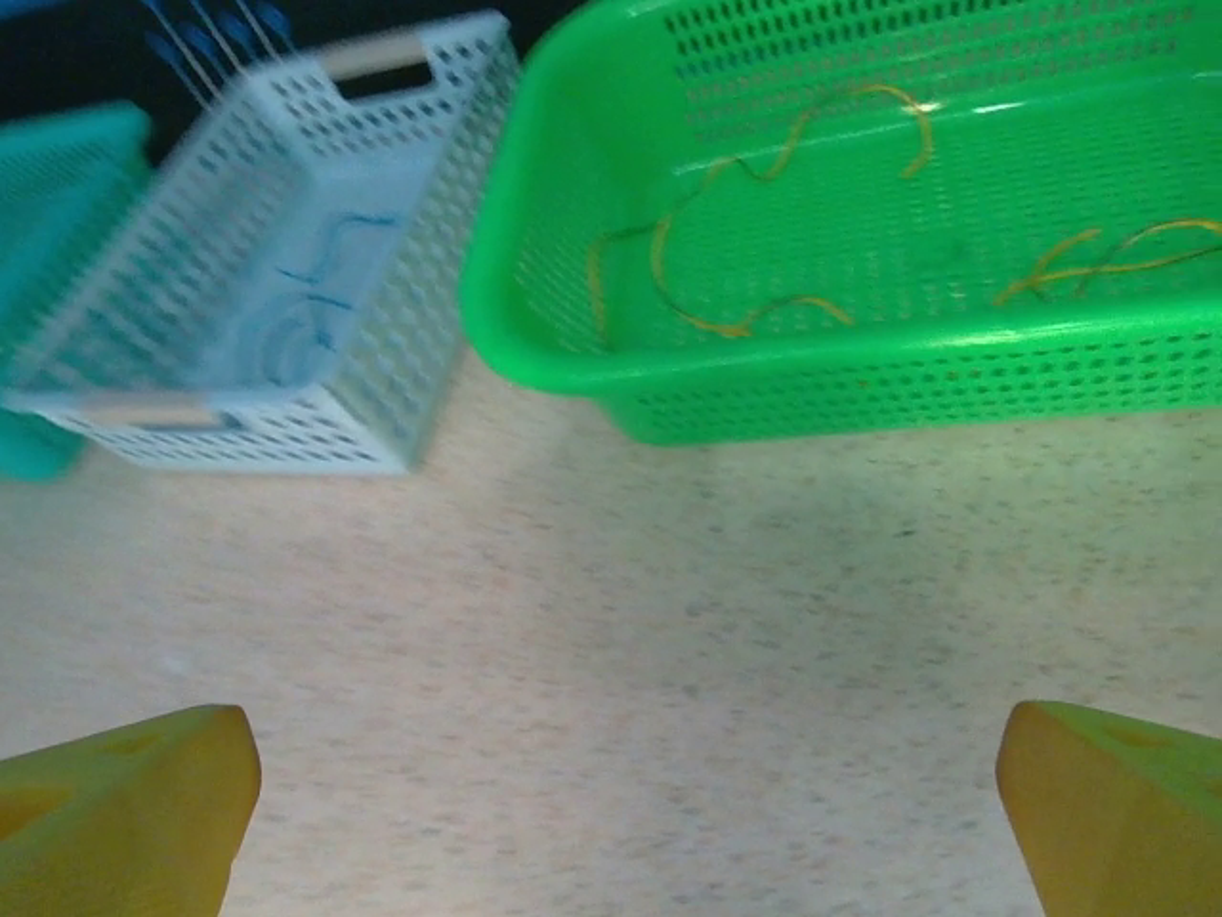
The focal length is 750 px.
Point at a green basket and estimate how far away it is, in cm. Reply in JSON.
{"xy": [1075, 109], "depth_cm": 37.0}
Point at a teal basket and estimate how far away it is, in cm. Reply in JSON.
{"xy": [90, 190], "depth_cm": 43.2}
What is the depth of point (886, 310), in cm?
34.0
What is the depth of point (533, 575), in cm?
32.5
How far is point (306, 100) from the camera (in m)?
0.52
